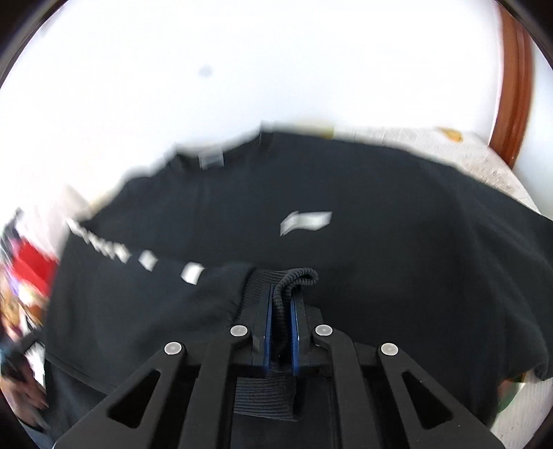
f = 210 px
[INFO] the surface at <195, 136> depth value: 293 mm
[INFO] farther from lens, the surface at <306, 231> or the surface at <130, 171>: the surface at <130, 171>
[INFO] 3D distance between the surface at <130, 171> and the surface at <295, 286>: 401 mm
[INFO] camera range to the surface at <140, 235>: 231 mm
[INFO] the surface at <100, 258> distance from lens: 234 mm
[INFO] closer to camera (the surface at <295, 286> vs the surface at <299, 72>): the surface at <295, 286>
